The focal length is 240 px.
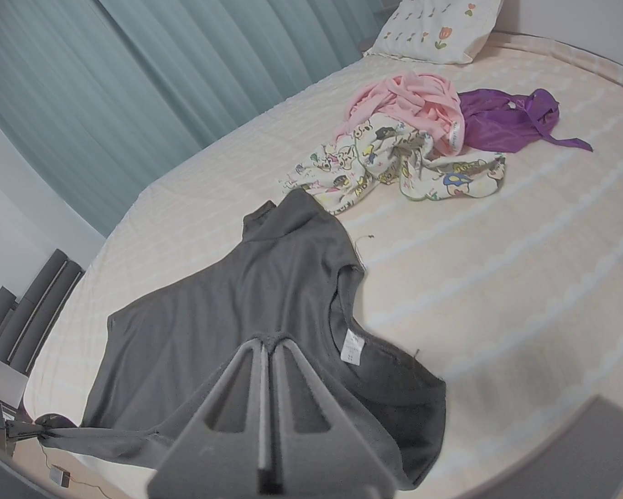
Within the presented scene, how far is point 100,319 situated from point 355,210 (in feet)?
2.39

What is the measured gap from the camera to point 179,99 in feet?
3.99

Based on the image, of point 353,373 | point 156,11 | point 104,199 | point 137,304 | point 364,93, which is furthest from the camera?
point 104,199

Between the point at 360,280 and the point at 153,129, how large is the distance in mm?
1808

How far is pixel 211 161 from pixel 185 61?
84.7 centimetres

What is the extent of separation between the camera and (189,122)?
1346 mm

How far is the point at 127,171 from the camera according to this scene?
152.1 cm

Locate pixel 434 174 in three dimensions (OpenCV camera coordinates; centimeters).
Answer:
(18.1, -10.2, 32.1)

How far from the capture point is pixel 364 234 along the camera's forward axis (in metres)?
0.34

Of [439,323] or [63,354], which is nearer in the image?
[439,323]

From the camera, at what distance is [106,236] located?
200.3 centimetres

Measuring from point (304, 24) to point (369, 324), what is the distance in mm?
1595

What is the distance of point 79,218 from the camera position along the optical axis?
1.71 metres

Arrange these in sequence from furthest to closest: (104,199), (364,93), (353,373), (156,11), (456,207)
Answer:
(104,199) → (156,11) → (364,93) → (456,207) → (353,373)

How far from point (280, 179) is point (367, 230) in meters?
0.29

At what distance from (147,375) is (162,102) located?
1.67 meters

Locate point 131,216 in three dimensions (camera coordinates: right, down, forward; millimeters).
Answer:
(-969, -158, 1034)

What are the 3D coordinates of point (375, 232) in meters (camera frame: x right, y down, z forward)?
(0.091, -0.023, 0.337)

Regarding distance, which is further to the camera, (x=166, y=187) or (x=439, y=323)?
(x=166, y=187)

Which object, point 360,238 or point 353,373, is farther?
point 360,238

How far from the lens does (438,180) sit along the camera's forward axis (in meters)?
0.31

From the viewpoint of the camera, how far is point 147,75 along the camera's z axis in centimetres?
104.3

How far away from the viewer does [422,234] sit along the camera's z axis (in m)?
0.30
